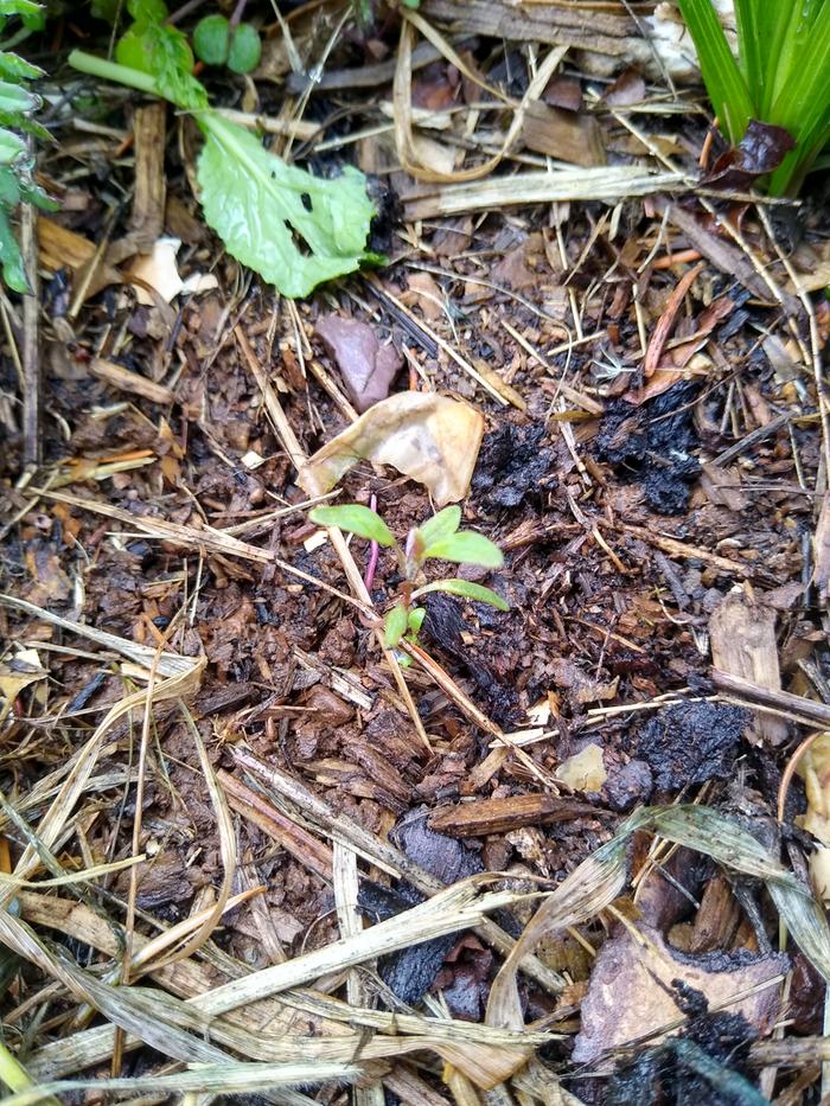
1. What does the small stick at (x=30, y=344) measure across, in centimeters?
0.4 centimeters
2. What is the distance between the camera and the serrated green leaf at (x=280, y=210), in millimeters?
243 millimeters
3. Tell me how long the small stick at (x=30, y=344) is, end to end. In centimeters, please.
5.8 centimeters
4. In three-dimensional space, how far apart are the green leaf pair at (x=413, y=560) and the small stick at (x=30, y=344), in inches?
4.0 inches
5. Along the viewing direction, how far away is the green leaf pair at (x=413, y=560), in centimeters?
20.8 centimeters
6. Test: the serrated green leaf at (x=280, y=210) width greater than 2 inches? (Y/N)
N
